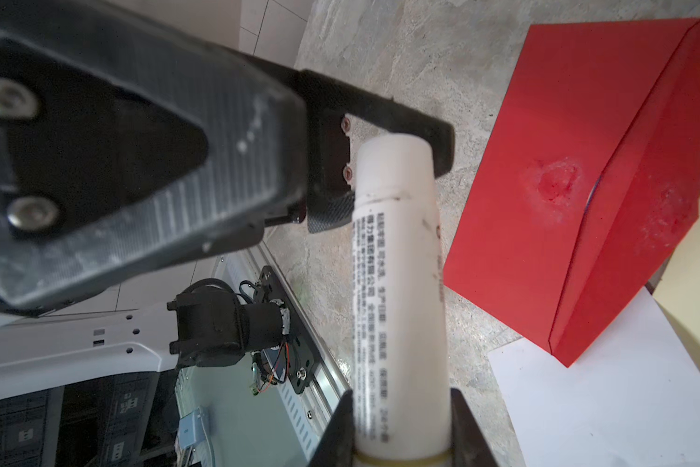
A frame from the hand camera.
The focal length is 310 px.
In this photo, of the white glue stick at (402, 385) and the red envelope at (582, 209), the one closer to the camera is the white glue stick.
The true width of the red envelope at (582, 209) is six inches.
